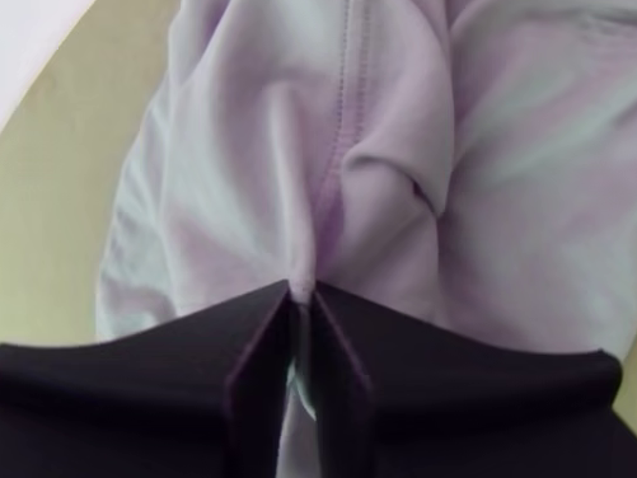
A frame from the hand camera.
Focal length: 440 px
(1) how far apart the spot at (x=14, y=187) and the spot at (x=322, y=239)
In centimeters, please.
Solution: 25.9 cm.
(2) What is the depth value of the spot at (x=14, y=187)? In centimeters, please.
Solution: 25.4 cm.
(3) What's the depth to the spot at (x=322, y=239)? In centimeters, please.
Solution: 11.3 cm.
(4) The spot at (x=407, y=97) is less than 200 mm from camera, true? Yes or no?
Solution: Yes.
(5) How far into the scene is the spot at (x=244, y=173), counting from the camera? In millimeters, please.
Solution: 127 mm.
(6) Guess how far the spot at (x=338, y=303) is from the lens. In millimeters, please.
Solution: 83 mm.
